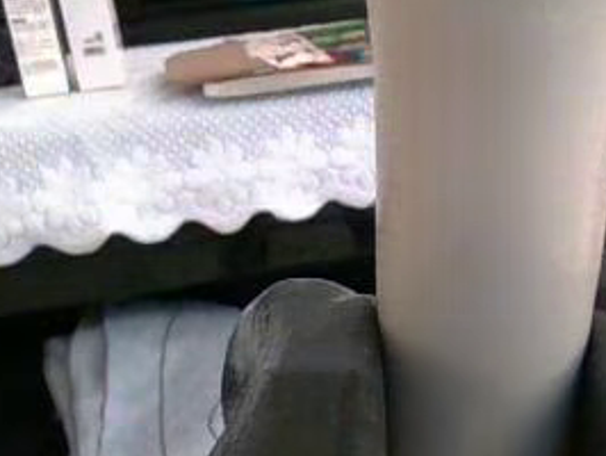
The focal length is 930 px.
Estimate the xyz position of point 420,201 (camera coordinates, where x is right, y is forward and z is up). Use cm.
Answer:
(1.0, 7.6, 0.2)

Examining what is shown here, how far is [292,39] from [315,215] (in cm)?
16.1

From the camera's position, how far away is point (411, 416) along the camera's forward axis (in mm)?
85

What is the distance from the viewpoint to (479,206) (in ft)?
0.24

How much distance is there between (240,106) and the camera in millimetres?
734

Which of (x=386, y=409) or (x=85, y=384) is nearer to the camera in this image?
(x=386, y=409)

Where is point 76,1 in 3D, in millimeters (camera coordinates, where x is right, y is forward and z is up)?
(-193, 824, 195)

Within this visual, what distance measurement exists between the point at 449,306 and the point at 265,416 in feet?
0.06

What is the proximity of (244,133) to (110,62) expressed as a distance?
17.7cm

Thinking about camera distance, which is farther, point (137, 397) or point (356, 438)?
point (137, 397)

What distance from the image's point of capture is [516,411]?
0.265 feet

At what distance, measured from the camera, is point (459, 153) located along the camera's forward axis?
0.236ft

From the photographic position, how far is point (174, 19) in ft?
3.16

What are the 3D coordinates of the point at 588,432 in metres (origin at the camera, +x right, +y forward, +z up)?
(0.026, 0.080, -0.019)

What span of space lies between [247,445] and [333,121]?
670mm

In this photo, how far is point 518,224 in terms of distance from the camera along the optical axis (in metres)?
0.07

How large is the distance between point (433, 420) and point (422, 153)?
1.01 inches

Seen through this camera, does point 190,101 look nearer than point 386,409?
No

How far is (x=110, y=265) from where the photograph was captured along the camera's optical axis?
0.75 m

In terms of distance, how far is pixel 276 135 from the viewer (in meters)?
0.73

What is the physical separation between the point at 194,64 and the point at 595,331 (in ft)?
2.33
